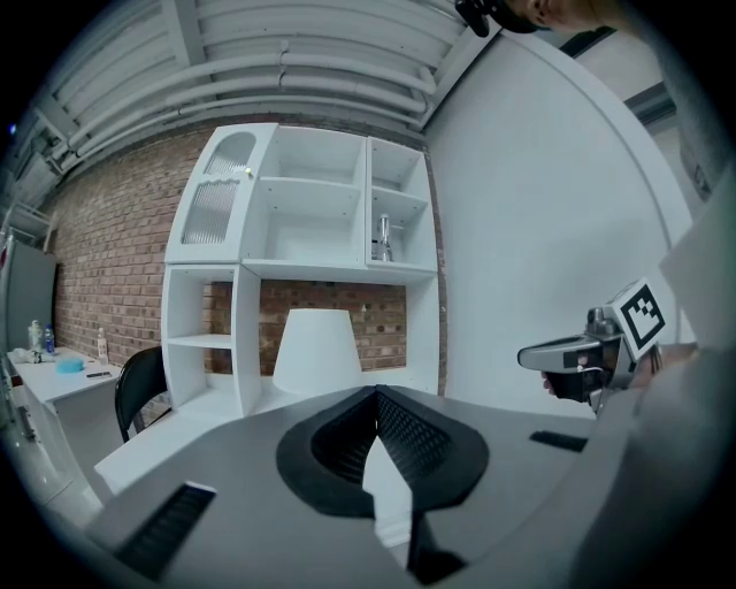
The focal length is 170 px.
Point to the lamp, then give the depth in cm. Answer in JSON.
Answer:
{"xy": [316, 346], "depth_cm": 32.3}

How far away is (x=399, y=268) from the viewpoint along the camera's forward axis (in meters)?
0.594

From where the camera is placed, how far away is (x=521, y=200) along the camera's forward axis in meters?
0.553

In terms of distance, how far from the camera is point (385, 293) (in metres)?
0.909

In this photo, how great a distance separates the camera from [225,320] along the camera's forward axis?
0.666m

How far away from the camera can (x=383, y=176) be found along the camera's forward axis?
2.830ft

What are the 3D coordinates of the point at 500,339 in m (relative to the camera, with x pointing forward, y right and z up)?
(0.676, 0.588, -0.201)

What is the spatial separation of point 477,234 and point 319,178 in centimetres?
87.7

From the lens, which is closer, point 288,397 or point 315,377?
point 315,377

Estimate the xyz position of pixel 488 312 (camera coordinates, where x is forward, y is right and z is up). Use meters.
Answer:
(0.750, 0.563, -0.079)

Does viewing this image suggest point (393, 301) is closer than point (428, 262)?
No

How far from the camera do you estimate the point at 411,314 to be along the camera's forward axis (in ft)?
2.721

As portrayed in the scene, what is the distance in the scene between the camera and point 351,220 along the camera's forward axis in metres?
0.759

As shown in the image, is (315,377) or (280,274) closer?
(315,377)

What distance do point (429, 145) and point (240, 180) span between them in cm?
138.6

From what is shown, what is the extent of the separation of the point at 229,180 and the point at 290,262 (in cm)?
39.6

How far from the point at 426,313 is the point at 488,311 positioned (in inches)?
13.22

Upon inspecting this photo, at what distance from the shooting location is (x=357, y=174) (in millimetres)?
678
